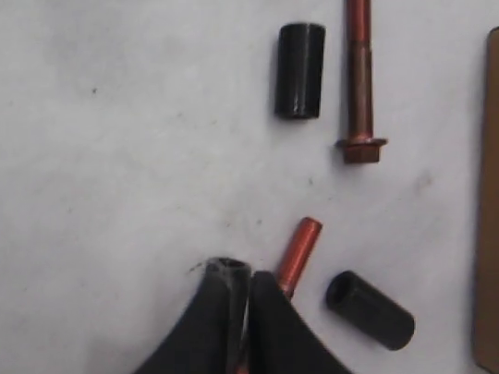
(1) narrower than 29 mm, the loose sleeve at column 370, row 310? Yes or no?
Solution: Yes
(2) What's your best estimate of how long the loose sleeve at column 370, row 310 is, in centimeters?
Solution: 4.0
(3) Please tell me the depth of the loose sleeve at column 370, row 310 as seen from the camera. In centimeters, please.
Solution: 19.3
